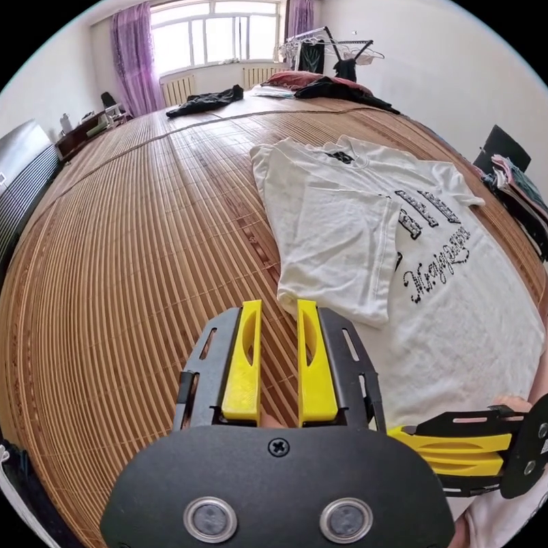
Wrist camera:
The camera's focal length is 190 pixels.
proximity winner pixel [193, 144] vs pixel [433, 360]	pixel [433, 360]
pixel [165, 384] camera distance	25.3 cm
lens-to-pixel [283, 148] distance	61.4 cm
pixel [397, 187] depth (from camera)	57.3 cm
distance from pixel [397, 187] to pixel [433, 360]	57.8 cm
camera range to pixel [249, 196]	49.2 cm
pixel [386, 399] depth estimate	23.7 cm
